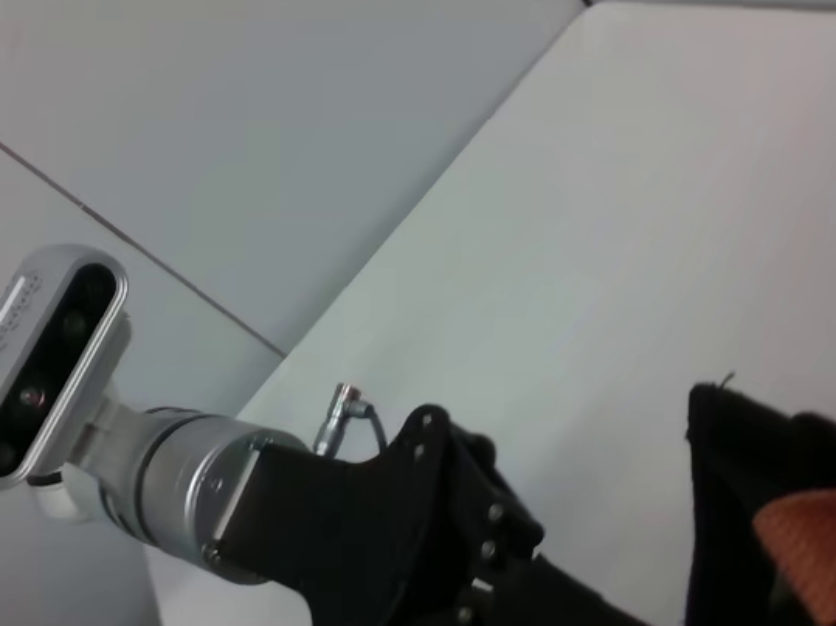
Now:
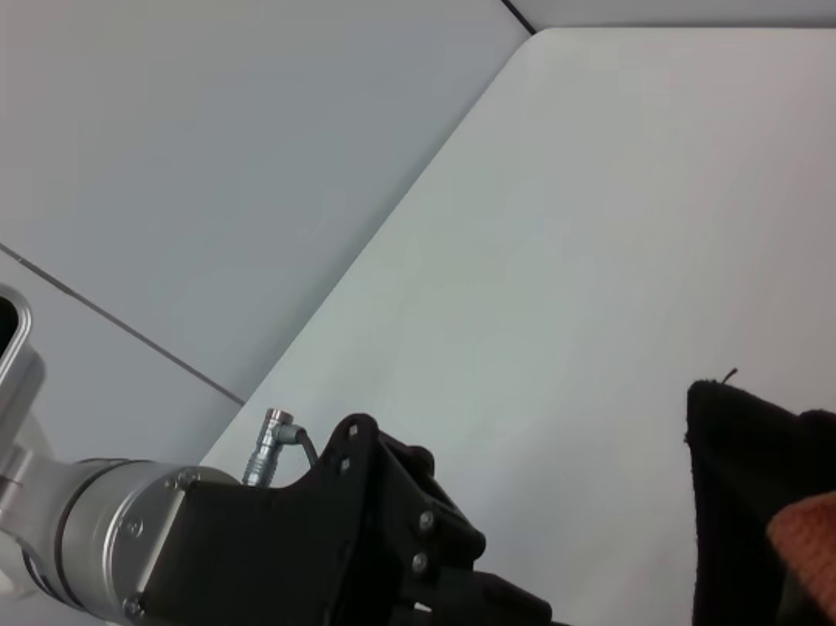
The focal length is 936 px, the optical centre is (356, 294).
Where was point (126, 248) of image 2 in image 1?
[180, 201]
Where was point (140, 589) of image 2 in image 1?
[217, 537]
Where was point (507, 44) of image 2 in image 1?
[562, 15]
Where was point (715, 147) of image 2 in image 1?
[764, 136]
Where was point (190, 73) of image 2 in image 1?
[249, 33]
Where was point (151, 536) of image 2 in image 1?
[227, 491]
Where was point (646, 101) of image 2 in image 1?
[698, 83]
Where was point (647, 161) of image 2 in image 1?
[695, 145]
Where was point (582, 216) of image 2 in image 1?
[627, 195]
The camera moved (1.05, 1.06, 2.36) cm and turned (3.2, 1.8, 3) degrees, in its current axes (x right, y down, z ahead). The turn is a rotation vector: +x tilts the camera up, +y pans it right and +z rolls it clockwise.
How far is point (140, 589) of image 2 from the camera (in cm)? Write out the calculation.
Same point in image 1: (217, 537)
Lens distortion: small
With the camera's turn undone = (217, 537) rotated by (-3.2, -1.8, -3) degrees = (199, 603)
Disparity in x = 199 - 140 = 59 px
Pixels from centre = 199 - 356 = -157 px
Depth = (focal length × move right - pixels from centre × move ahead) / disparity = (936 × 1.05 - (-157) × 2.36) / 59 = (982.8 - (-370.52)) / 59 = 1353.32 / 59 = 22.9 cm
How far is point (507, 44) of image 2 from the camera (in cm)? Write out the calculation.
Same point in image 1: (562, 15)
Lens distortion: small
With the camera's turn undone = (562, 15) rotated by (-3.2, -1.8, -3) degrees = (515, 63)
Disparity in y = 63 - 44 = 19 px
Pixels from centre = 63 - 294 = -231 px
Depth = (focal length × move down - pixels from centre × move ahead) / disparity = (936 × 1.06 - (-231) × 2.36) / 19 = (992.16 - (-545.16)) / 19 = 1537.32 / 19 = 80.9 cm
